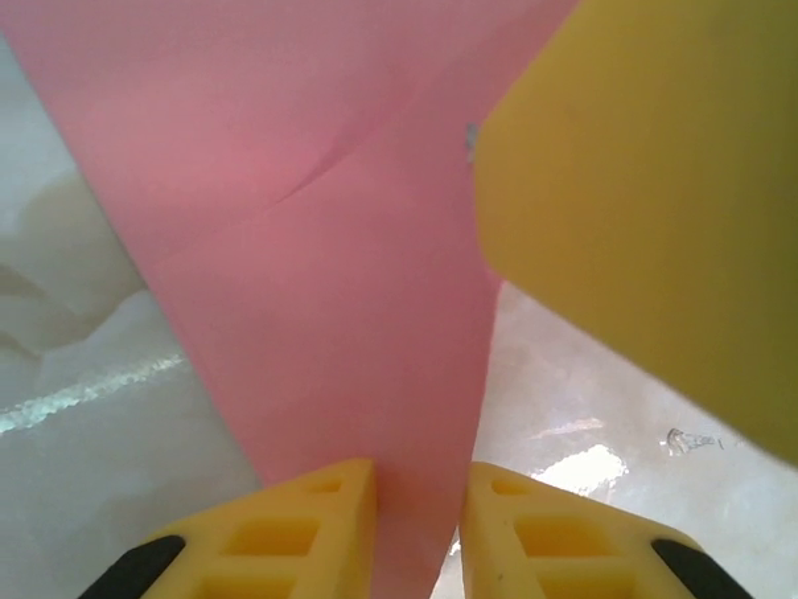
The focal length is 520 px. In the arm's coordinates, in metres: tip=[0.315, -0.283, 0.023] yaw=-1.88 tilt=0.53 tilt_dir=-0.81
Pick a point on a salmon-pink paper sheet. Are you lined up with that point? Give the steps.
Salmon-pink paper sheet: at (262, 126)
Going straight down, the gripper lands at: (404, 467)
Gap right in the picture ≈ -0.027 m
Gap up in the picture ≈ 0.066 m
Picture right, in the arm's axes = (cos(yaw), sin(yaw)) = (cos(-1.88), sin(-1.88)) = (-0.304, -0.953)
Picture up, in the arm's axes = (-sin(yaw), cos(yaw)) = (0.953, -0.304)
Move = gap right · picture right + gap up · picture up = -0.027 · (-0.304, -0.953) + 0.066 · (0.953, -0.304) = (0.071, 0.006) m
New position = tip + move = (0.315, -0.283) + (0.071, 0.006) = (0.386, -0.277) m
Distance to move = √(0.071² + 0.006²) = 0.071 m
Lined up (within 0.02 m)? 0.071 ≥ 0.02, so no
